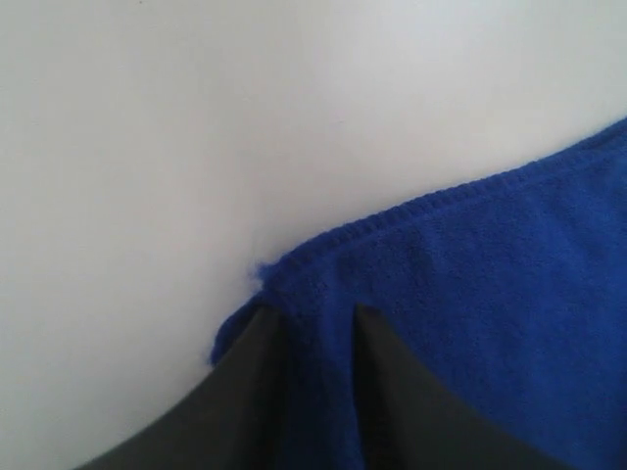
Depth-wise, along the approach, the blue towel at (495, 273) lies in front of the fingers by 4cm.
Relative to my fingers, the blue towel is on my right.
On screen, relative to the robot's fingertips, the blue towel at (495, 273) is higher.
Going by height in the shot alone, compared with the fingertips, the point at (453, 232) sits higher.
